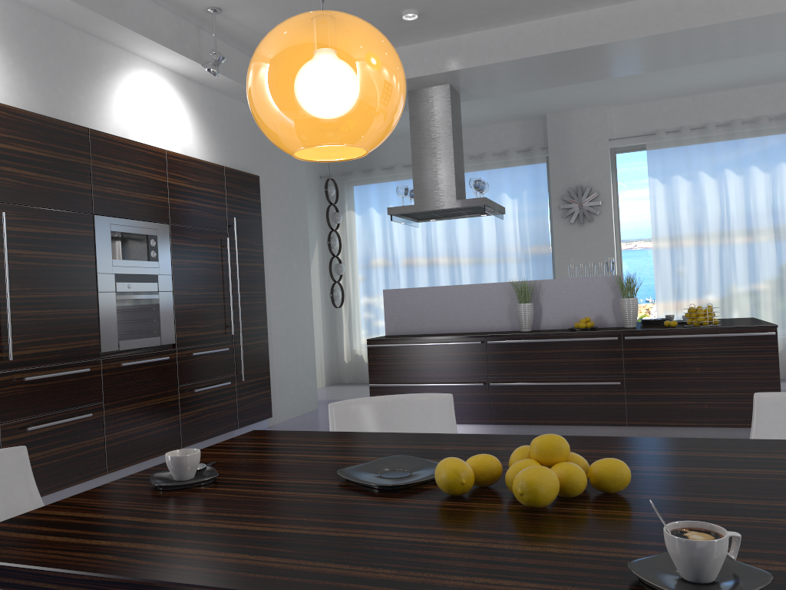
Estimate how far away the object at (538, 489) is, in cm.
129.2
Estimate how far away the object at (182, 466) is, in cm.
163.9
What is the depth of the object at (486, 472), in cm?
145.2
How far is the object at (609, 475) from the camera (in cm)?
135.7
